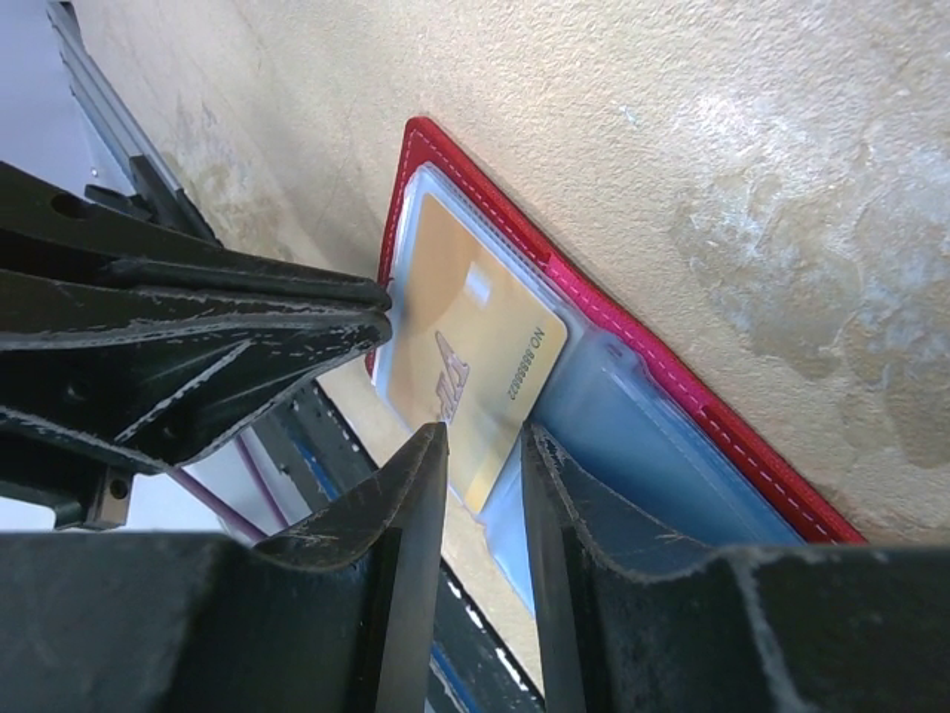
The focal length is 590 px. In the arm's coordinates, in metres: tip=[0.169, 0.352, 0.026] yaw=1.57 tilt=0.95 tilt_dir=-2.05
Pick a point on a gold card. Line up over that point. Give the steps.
Gold card: at (477, 345)
Going straight down, the gripper lands at: (506, 424)
Error right in the image ≈ -0.011 m
Error up in the image ≈ 0.019 m
Image right, in the arm's axes = (cos(yaw), sin(yaw)) = (cos(1.57), sin(1.57)) = (0.001, 1.000)
Image up, in the arm's axes = (-sin(yaw), cos(yaw)) = (-1.000, 0.001)
Move = error right × image right + error up × image up = -0.011 × (0.001, 1.000) + 0.019 × (-1.000, 0.001) = (-0.019, -0.011) m
New position = tip + move = (0.169, 0.352) + (-0.019, -0.011) = (0.150, 0.341) m
Distance to move = √((-0.019)² + (-0.011)²) = 0.022 m
Lined up already (within 0.02 m)? 0.022 ≥ 0.02, so no
